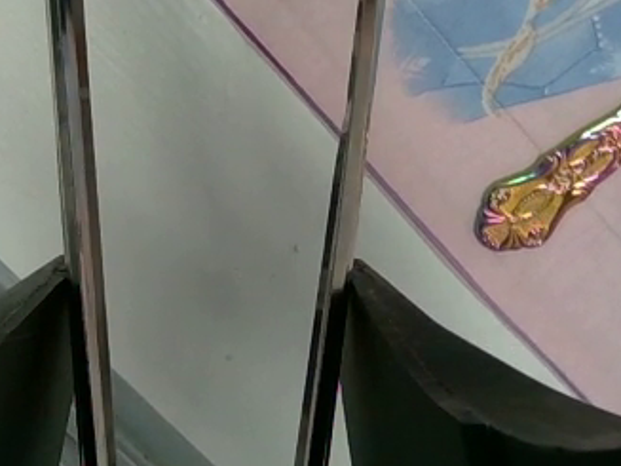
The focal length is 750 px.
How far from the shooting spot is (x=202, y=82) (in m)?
0.259

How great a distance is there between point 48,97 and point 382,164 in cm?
12.5

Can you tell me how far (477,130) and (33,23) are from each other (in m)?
0.161

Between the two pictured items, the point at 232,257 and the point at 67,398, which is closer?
the point at 67,398

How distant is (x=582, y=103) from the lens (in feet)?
0.829

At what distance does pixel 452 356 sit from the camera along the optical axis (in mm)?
97

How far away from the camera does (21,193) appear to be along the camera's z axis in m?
0.279

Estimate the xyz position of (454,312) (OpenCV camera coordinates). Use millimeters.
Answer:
(53, 29, 283)

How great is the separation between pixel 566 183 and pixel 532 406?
7.67 inches

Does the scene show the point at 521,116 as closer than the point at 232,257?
Yes

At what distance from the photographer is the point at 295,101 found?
259mm

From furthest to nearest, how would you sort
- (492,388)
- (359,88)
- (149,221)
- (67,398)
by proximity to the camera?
1. (149,221)
2. (359,88)
3. (67,398)
4. (492,388)

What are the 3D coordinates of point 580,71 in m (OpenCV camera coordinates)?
(0.088, -0.053, 0.249)

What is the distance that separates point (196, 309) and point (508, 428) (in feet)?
0.757

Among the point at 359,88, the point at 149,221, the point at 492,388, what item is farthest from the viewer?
the point at 149,221

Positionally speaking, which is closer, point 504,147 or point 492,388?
point 492,388

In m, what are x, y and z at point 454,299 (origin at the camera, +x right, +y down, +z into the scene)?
(0.052, 0.024, 0.281)

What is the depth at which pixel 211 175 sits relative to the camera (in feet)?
0.890

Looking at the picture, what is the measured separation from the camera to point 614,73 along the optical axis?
248 mm

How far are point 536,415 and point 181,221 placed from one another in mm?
216

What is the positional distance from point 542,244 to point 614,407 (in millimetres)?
72

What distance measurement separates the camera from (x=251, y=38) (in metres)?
0.252

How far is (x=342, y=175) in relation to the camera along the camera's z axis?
0.266 m
